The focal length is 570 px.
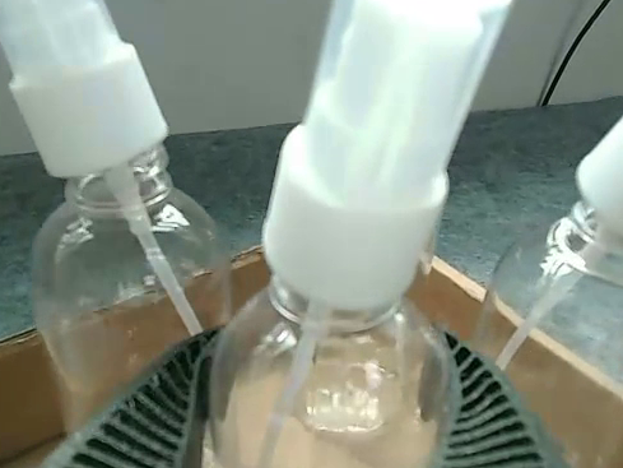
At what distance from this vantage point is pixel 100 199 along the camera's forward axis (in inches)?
3.95

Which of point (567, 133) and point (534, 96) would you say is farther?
point (534, 96)

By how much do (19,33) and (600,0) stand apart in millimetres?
433

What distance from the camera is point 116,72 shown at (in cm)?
9.3

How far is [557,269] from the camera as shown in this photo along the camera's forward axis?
0.383ft

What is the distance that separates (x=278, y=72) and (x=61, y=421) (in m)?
0.252

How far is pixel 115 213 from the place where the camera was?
101 millimetres

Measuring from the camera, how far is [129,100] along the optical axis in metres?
0.096

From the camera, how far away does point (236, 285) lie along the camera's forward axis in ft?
0.656

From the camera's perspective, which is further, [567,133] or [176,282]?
[567,133]

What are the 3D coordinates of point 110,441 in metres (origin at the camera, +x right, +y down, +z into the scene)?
(-0.029, 0.030, 0.084)

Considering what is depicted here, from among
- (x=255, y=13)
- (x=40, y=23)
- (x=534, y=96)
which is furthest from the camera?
(x=534, y=96)

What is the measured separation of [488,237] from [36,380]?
214 mm

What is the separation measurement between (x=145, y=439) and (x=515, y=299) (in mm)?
80

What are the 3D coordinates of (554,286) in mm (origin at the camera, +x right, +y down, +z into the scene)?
(49, 11, 117)

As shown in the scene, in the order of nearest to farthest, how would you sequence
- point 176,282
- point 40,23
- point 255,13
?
point 40,23 < point 176,282 < point 255,13

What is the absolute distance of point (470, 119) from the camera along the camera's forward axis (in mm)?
415

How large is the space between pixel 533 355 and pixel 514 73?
347 mm

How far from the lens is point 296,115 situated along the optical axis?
384mm

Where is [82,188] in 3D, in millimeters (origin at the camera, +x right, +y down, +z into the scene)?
(-40, -8, 100)

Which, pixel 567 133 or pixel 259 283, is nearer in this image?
pixel 259 283

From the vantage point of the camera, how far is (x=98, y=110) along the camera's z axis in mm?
93

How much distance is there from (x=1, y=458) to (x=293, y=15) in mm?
278
